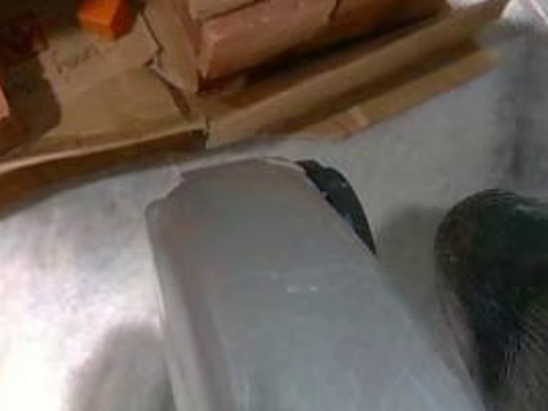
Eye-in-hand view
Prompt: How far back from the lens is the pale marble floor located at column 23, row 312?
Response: 58.4 centimeters

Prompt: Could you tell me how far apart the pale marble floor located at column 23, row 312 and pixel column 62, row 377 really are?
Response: 5.5 centimeters

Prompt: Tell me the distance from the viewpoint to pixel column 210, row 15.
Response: 50.8 centimeters

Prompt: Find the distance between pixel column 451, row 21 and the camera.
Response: 60.4 centimeters

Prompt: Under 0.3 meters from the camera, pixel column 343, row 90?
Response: no

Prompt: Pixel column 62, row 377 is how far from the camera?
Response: 57.6 centimeters

